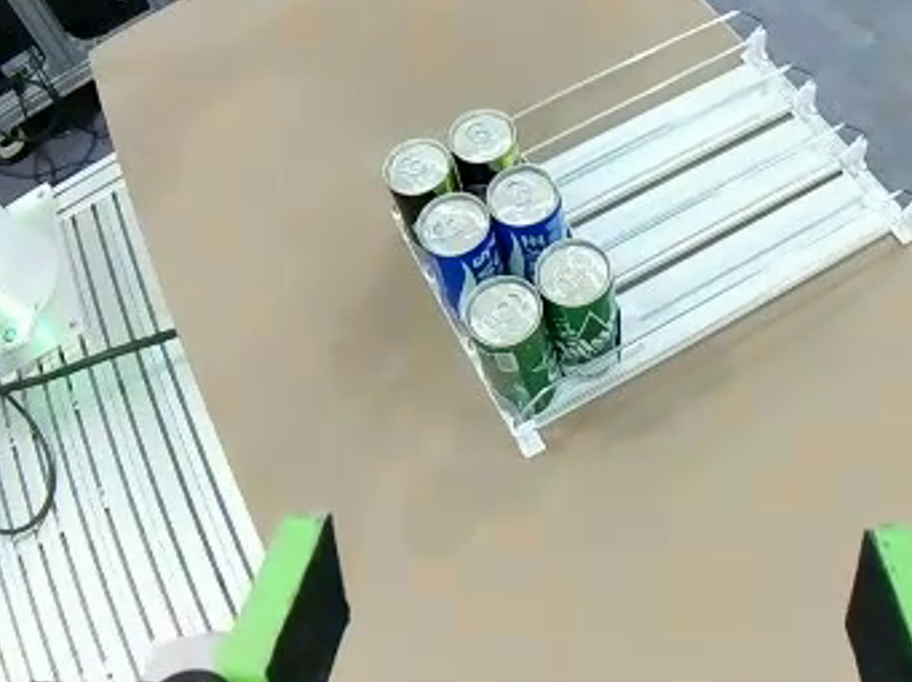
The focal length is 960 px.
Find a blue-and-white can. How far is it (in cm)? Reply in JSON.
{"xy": [456, 225], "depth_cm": 66.1}
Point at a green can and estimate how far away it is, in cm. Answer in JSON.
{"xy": [504, 311], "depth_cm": 62.9}
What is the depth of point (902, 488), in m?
0.688
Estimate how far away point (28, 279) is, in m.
0.953
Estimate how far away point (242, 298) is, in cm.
81.7
